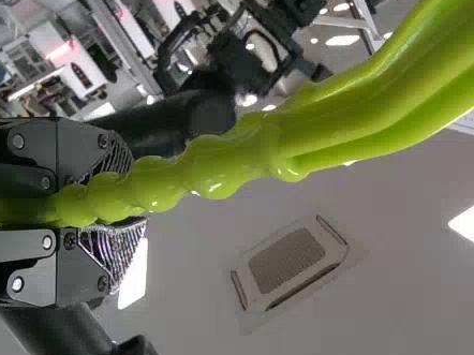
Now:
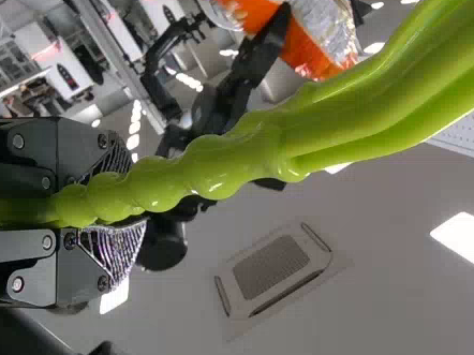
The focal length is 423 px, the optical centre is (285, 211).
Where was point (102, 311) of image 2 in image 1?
[120, 306]
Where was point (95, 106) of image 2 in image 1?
[109, 104]
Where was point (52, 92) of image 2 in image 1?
[66, 91]
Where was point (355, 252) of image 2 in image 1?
[371, 244]
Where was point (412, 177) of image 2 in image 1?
[428, 167]
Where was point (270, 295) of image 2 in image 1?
[287, 288]
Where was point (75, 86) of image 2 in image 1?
[89, 84]
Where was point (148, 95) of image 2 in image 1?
[162, 92]
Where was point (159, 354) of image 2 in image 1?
[177, 348]
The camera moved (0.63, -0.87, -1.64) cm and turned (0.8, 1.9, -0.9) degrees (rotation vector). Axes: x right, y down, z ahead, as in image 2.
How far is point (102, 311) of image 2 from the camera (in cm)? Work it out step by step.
Same point in image 1: (120, 306)
Lens distortion: small
Corrected for the turn = (120, 306) rotated by (-0.8, -1.9, 0.9) degrees = (102, 311)
Parallax in x = 102 - 102 = 0 px, too small to triangulate
Depth by eye ~ 365.6 cm
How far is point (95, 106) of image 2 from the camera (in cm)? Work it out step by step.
Same point in image 1: (109, 104)
Lens distortion: small
Corrected for the turn = (109, 104) rotated by (-0.8, -1.9, 0.9) degrees = (95, 106)
Parallax in x = 95 - 95 = 0 px, too small to triangulate
Depth by eye ~ 612.0 cm
